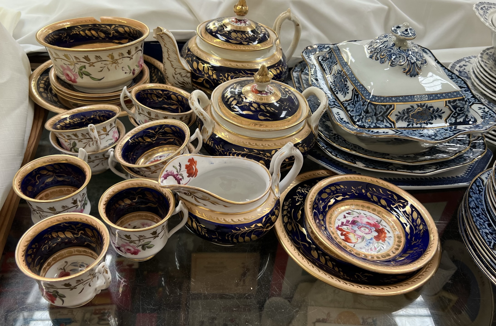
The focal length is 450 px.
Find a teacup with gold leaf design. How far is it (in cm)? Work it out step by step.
Pixel: (66, 258)
Edge pixels: (38, 222), (94, 297)
Span in pixels = √((94 − 38)² + (297 − 222)²) = 94 px
Actual span ≈ 9.6 cm
Depth = focal length × actual span / span in pixels = 450 × 9.6 / 94 = 46.0 cm
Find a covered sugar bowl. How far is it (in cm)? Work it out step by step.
Pixel: (257, 118)
Edge pixels: (198, 117), (319, 118)
Span in pixels = √((319 − 198)² + (118 − 117)²) = 121 px
Actual span ≈ 14.8 cm
Depth = focal length × actual span / span in pixels = 450 × 14.8 / 121 = 55.0 cm
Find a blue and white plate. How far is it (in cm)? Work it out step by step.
Pixel: (404, 168)
Edge pixels: (321, 149), (479, 158)
Span in pixels = √((479 − 321)² + (158 − 149)²) = 158 px
Actual span ≈ 21.1 cm
Depth = focal length × actual span / span in pixels = 450 × 21.1 / 158 = 60.1 cm
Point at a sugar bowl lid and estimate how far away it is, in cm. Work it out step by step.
Pixel: (260, 102)
Edge pixels: (212, 96), (308, 108)
Span in pixels = √((308 − 212)² + (108 − 96)²) = 97 px
Actual span ≈ 11.8 cm
Depth = focal length × actual span / span in pixels = 450 × 11.8 / 97 = 54.7 cm
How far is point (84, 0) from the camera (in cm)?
77.7
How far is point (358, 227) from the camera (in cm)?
56.2
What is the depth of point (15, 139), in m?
0.572
